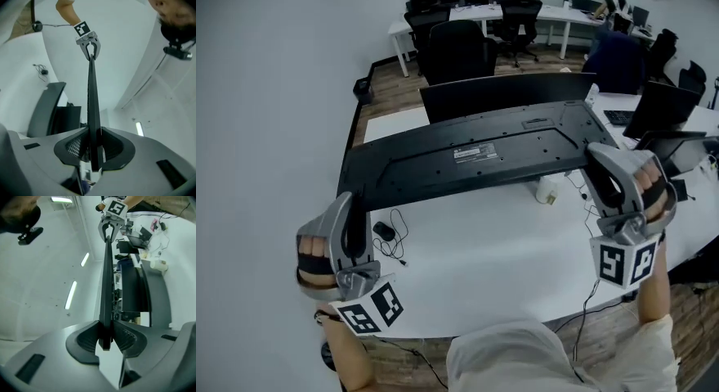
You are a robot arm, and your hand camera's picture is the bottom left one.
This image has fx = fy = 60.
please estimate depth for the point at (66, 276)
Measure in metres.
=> Approx. 2.66 m.
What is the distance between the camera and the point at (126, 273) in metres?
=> Approx. 0.62 m.
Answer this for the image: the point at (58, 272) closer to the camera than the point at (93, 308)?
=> Yes.
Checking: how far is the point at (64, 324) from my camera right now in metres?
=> Approx. 2.50 m.
